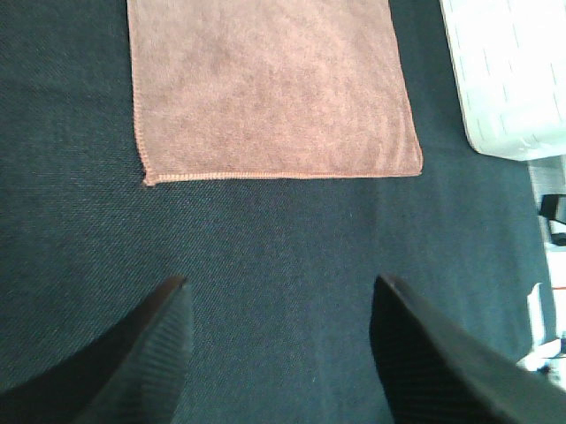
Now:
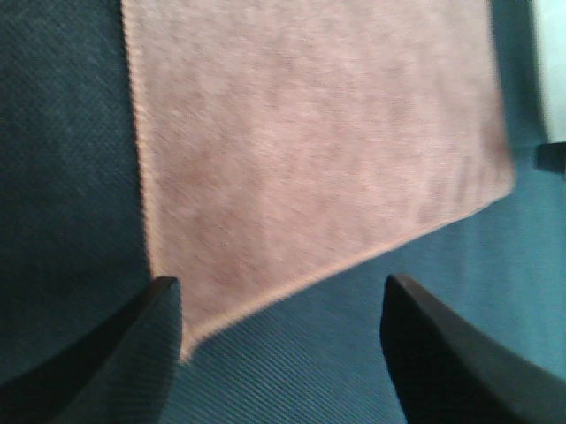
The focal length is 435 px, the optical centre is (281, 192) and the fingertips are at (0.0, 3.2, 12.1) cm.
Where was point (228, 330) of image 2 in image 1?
[181, 184]
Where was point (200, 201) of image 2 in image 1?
[165, 111]
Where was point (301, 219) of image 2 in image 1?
[231, 139]
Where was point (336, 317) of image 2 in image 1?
[256, 207]
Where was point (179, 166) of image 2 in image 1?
[154, 90]
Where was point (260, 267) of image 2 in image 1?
[202, 156]
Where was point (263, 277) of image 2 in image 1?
[205, 163]
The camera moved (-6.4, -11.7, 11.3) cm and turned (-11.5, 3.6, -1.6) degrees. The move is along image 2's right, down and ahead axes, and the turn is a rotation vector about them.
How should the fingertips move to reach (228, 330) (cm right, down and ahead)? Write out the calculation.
Same point in image 1: (181, 184)
Lens distortion: small
With the camera's turn undone = (181, 184) rotated by (11.5, -3.6, 1.6) degrees = (150, 91)
Disparity in y = 91 − 330 = -239 px
Pixels from centre = 91 − 192 = -101 px
Depth = (focal length × move down − pixels from centre × move ahead) ÷ disparity = (435 × (-11.7) − (-101) × 11.3) ÷ (-239) = (-5089.5 − (-1141.3)) ÷ (-239) = -3948.2 ÷ (-239) = 16.5 cm
Right of the camera = (x − centre x) × depth ÷ focal length = (228 − 281) × 16.5 ÷ 435 = -2.0 cm
Down from the camera = (y − centre y) × depth ÷ focal length = (330 − 192) × 16.5 ÷ 435 = 5.2 cm
From the fingertips = (right, down, depth) − fingertips = (-2.0, 5.2, 16.5) − (0.0, 3.2, 12.1) = (-2.0, 2.0, 4.4) cm
Would closing now pinch that exact spot? no
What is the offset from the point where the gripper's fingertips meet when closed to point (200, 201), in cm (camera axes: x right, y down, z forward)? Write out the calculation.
Same point in image 1: (165, 111)
Lens distortion: small
With the camera's turn undone = (165, 111) rotated by (11.5, -3.6, 1.6) degrees = (131, 9)
Disparity in y = 9 − 201 = -192 px
Pixels from centre = 9 − 192 = -183 px
Depth = (focal length × move down − pixels from centre × move ahead) ÷ disparity = (435 × (-11.7) − (-183) × 11.3) ÷ (-192) = (-5089.5 − (-2067.9)) ÷ (-192) = -3021.6 ÷ (-192) = 15.7 cm
Right of the camera = (x − centre x) × depth ÷ focal length = (200 − 281) × 15.7 ÷ 435 = -2.9 cm
Down from the camera = (y − centre y) × depth ÷ focal length = (201 − 192) × 15.7 ÷ 435 = 0.3 cm
From the fingertips = (right, down, depth) − fingertips = (-2.9, 0.3, 15.7) − (0.0, 3.2, 12.1) = (-2.9, -2.9, 3.6) cm
Would closing now pinch that exact spot? no
